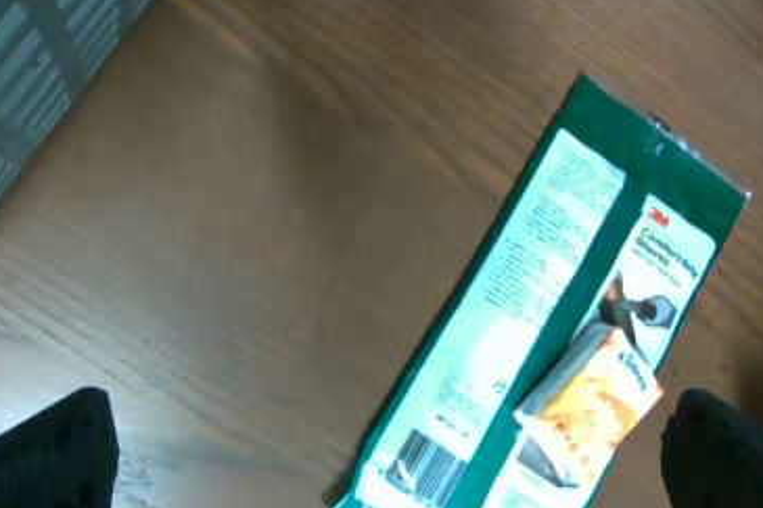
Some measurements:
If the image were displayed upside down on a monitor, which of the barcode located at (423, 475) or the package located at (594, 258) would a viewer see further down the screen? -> The package.
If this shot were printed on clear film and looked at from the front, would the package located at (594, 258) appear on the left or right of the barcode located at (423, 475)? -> Right.
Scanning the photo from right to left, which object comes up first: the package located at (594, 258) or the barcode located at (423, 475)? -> The package.
